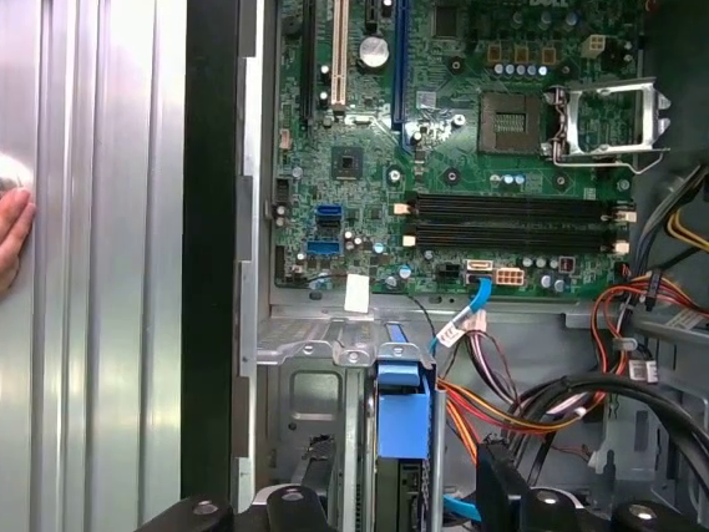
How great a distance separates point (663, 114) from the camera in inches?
12.17

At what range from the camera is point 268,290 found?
0.332m

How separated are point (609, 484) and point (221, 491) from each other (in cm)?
29.5

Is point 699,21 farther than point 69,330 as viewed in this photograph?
No

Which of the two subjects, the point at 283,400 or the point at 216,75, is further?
the point at 283,400

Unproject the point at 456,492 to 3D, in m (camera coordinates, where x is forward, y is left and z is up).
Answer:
(0.335, -0.071, -0.158)

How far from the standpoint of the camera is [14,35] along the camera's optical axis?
35.4cm

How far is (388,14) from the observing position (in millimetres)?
330

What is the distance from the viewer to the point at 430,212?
0.326m

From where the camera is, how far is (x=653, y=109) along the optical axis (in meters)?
0.305

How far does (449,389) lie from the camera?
11.63 inches

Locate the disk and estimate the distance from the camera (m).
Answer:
(399, 405), 0.197 m

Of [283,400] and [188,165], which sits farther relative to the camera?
[283,400]

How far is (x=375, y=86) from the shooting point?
0.333 meters

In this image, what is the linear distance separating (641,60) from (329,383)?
1.009 feet

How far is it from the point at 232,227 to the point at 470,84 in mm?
221

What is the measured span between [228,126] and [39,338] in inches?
10.81

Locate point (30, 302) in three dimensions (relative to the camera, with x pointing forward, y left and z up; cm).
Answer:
(35.9, 23.3, -2.6)
